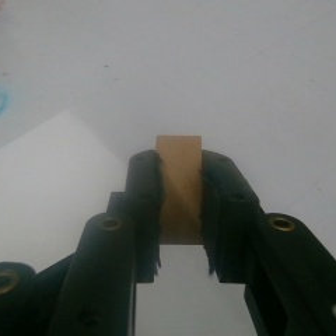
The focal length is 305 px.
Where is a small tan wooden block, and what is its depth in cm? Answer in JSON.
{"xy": [178, 185], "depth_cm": 10.2}
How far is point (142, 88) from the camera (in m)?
0.26
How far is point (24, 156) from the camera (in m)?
0.23
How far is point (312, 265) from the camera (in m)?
0.06
